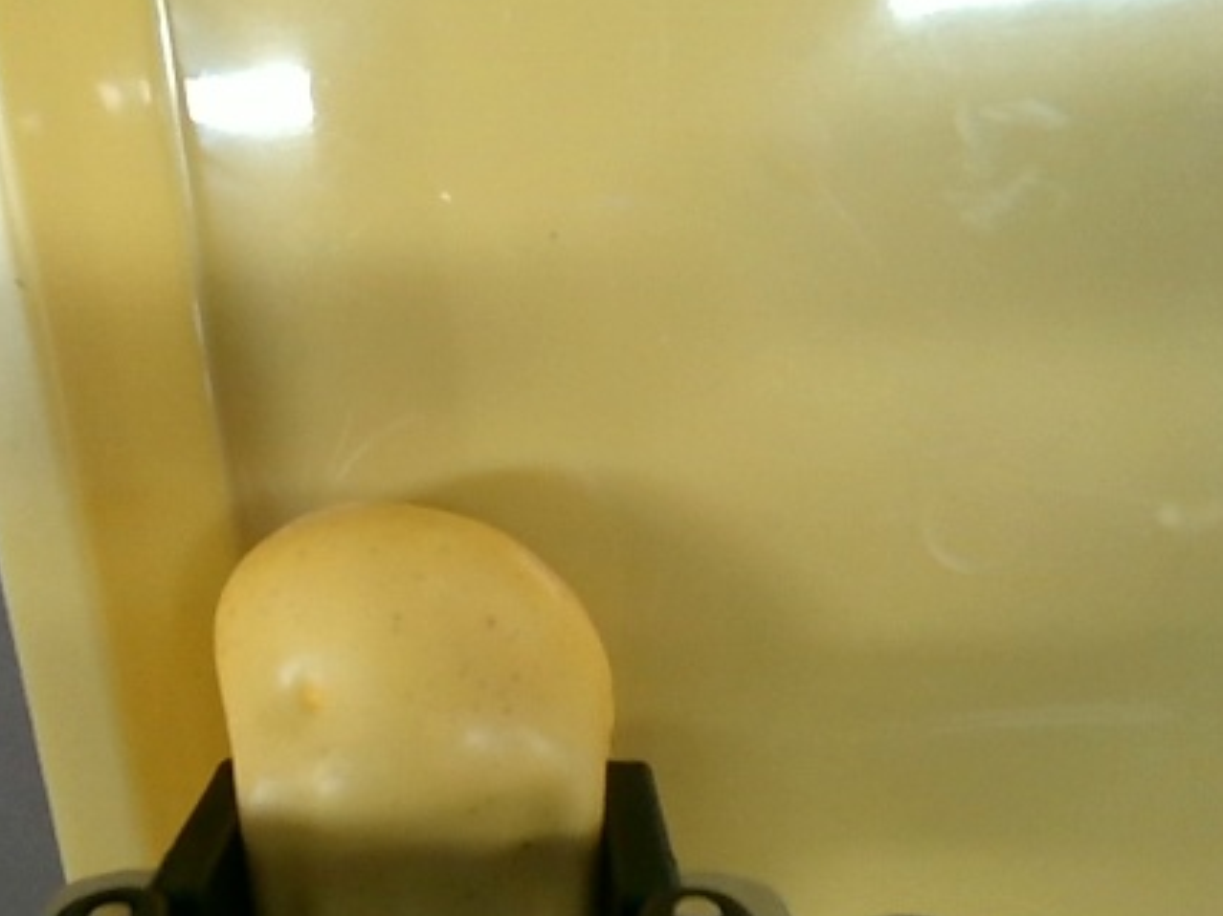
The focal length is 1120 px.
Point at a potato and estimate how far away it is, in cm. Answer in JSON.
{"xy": [414, 679], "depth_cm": 13.3}
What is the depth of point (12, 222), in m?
0.16
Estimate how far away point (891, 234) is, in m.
0.16
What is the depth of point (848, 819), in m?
0.19
